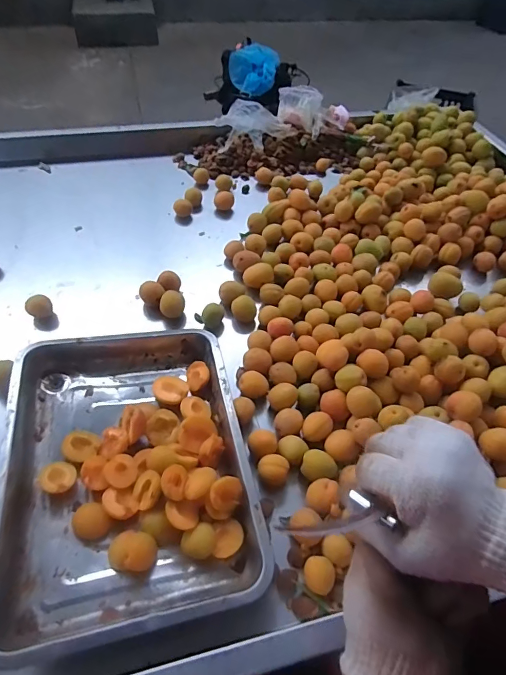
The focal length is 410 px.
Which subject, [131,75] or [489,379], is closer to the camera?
[489,379]

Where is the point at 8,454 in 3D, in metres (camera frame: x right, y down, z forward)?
(-0.265, 0.127, 0.443)

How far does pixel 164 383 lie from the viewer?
55.5cm

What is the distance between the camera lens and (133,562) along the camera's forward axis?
403 millimetres

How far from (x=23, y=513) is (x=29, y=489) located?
0.97 inches

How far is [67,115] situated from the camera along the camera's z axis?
202.5cm

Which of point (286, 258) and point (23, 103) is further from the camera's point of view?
point (23, 103)

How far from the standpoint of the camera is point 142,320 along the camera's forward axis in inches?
26.22

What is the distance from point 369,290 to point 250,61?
1.133 m

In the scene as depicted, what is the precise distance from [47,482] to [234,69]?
1430mm

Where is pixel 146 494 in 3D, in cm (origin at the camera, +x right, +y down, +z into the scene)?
(-11.7, 17.2, 44.7)

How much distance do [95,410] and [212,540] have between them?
22.6 centimetres

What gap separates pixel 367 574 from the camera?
0.276 meters

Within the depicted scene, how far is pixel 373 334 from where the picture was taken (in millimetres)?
570

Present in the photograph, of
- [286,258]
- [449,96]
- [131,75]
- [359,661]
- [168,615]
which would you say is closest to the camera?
[359,661]

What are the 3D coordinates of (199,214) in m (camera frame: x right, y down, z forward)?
(-0.111, -0.254, 0.849)

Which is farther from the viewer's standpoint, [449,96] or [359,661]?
[449,96]

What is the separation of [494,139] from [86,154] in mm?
963

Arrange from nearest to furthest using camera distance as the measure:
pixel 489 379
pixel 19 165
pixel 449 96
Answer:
1. pixel 489 379
2. pixel 19 165
3. pixel 449 96

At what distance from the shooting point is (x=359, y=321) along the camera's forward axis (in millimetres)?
634

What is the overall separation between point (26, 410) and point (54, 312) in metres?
0.202

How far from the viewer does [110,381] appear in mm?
563

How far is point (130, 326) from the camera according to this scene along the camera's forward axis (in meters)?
0.660
